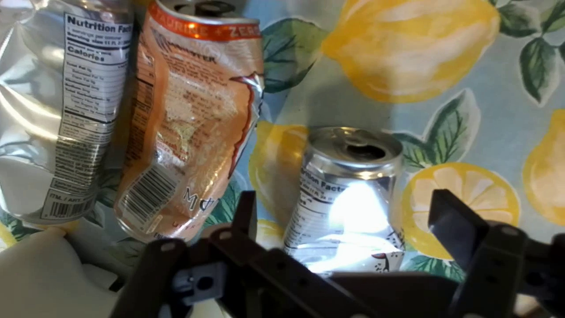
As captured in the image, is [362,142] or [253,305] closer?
[253,305]

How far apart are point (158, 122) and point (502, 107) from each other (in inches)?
8.31

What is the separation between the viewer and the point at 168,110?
8.02 inches

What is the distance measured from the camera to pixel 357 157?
17.7cm

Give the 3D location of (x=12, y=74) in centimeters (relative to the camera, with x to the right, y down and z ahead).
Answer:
(-14.7, -4.7, 17.5)

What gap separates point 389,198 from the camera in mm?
183

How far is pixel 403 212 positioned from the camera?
0.229m

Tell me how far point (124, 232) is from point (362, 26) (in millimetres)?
245

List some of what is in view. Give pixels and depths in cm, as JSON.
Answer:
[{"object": "dented silver can", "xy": [341, 225], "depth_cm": 18.9}]

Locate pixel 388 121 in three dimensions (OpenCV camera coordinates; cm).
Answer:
(6.6, -2.5, 20.5)

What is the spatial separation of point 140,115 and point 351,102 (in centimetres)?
13.8

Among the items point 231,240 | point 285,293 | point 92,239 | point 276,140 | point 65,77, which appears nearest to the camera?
point 285,293

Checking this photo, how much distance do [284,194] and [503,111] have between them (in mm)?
148

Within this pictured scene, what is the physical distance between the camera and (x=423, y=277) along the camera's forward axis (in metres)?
0.095

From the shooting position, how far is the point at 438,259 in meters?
0.240

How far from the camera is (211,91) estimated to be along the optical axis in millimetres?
179

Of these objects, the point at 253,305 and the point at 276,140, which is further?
the point at 276,140

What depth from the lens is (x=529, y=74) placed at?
182 millimetres
